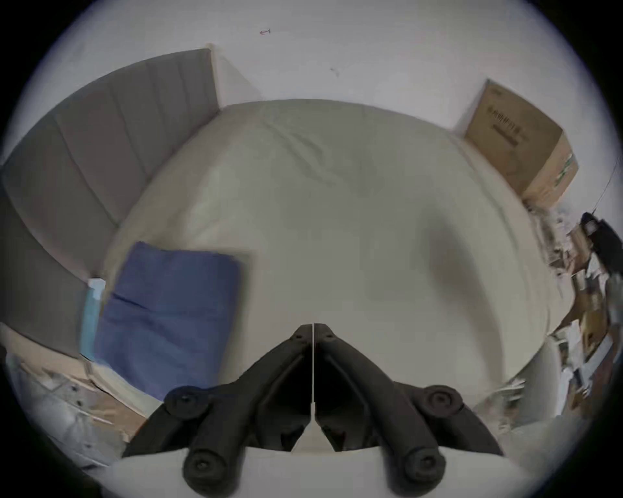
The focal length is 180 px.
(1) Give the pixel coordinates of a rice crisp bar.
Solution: I'd need a view that shows the rice crisp bar, and this one doesn't.
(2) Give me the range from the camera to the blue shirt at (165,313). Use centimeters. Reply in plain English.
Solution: From the lens, the blue shirt at (165,313) is about 18.2 cm away.
